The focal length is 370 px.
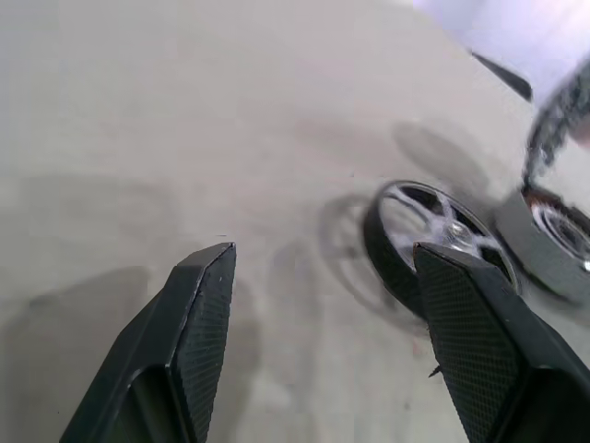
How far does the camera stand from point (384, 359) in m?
0.15

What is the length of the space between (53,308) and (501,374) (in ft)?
0.39

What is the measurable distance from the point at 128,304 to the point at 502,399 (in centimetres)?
10.9

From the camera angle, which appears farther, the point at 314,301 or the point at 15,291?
the point at 314,301

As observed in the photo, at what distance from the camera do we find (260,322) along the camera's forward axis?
137 mm

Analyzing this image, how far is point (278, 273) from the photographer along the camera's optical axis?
156 millimetres

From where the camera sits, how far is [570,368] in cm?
5.7

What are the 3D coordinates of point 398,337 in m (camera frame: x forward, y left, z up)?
(0.160, -0.044, -0.051)

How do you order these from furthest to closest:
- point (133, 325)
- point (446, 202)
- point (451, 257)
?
point (446, 202) > point (451, 257) > point (133, 325)

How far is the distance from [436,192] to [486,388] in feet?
0.51

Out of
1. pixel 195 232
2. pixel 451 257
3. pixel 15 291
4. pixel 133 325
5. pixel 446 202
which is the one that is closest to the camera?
pixel 133 325

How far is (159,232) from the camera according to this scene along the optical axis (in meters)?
0.14

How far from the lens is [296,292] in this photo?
154mm

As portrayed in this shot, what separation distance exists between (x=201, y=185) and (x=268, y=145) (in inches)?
2.28

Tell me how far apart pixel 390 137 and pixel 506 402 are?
0.836ft

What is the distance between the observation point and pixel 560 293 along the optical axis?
0.801 feet

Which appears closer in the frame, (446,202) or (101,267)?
(101,267)

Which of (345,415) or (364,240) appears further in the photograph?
(364,240)

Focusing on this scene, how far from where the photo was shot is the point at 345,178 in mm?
224

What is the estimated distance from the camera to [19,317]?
10.5 cm

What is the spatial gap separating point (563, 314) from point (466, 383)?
206 millimetres

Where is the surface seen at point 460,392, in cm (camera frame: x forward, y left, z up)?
(7.8, -3.5, -3.7)

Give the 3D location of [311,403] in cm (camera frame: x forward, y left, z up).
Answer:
(12.4, -0.4, -6.2)
